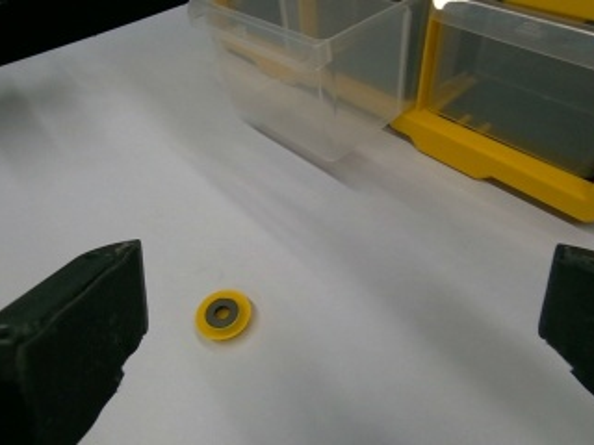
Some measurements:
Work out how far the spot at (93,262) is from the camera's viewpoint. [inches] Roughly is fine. ~3 inches
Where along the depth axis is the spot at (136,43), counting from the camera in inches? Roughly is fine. ~19 inches
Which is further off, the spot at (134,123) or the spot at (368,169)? the spot at (134,123)
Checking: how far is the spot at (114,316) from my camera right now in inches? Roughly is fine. ~3 inches
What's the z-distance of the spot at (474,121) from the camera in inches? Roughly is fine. ~10 inches
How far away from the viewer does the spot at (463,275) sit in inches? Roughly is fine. ~9 inches
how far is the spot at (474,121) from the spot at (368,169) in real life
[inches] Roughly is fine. ~3 inches
